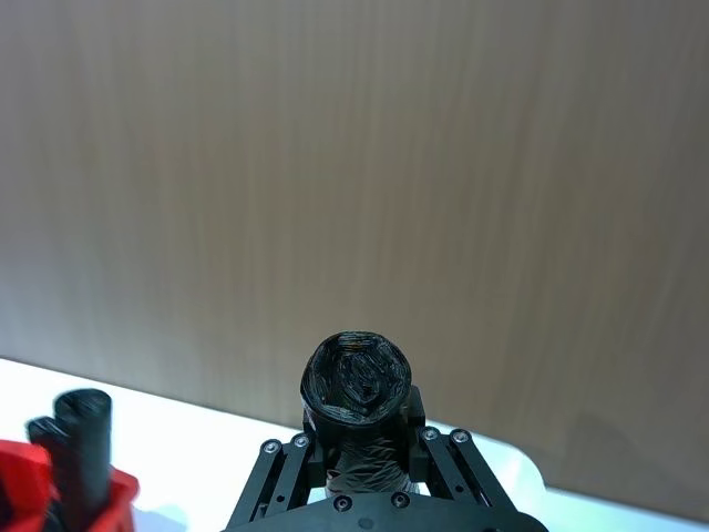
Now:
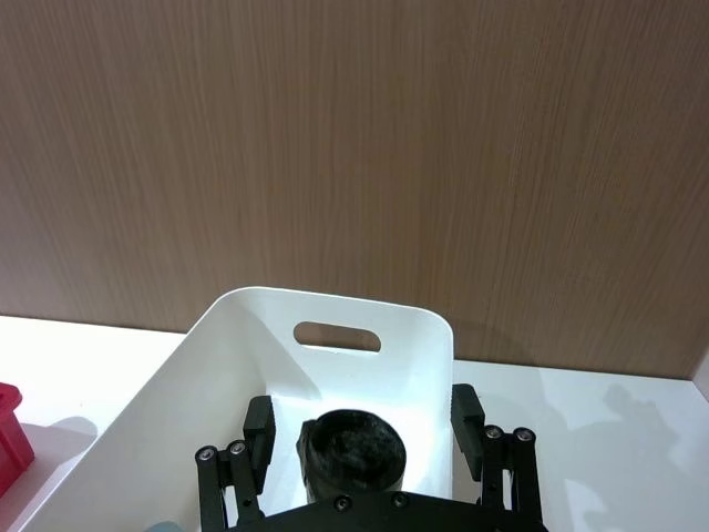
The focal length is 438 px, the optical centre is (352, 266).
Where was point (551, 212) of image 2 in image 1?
[636, 365]
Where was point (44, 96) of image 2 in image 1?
[188, 213]
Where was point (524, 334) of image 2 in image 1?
[597, 470]
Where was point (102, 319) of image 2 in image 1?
[190, 398]
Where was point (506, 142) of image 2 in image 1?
[600, 301]
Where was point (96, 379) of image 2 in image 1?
[187, 463]
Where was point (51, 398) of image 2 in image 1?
[147, 478]
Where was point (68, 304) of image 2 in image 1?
[162, 381]
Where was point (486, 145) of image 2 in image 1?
[581, 301]
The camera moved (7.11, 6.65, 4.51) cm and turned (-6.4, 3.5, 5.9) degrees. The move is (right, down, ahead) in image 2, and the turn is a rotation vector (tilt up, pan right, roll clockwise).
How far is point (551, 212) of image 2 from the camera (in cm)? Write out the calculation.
Same point in image 1: (636, 365)
Lens distortion: small
Without the rotation = (636, 365) rotated by (6.4, -3.5, -5.9) degrees = (601, 285)
Parallax in y = 285 - 212 = 73 px
Pixels from centre = 285 - 266 = 19 px
Depth = (focal length * move down - pixels from centre * move ahead) / parallax = (438 * 6.65 - 19 * 4.51) / 73 = (2912.7 - 85.69) / 73 = 2827.01 / 73 = 38.7 cm
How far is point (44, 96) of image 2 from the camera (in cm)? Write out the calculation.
Same point in image 1: (188, 213)
Lens distortion: small
Without the rotation = (188, 213) rotated by (6.4, -3.5, -5.9) degrees = (146, 180)
Parallax in x = 146 - 44 = 102 px
Pixels from centre = 146 - 352 = -206 px
Depth = (focal length * move right - pixels from centre * move ahead) / parallax = (438 * 7.11 - (-206) * 4.51) / 102 = (3114.18 - (-929.06)) / 102 = 4043.24 / 102 = 39.6 cm
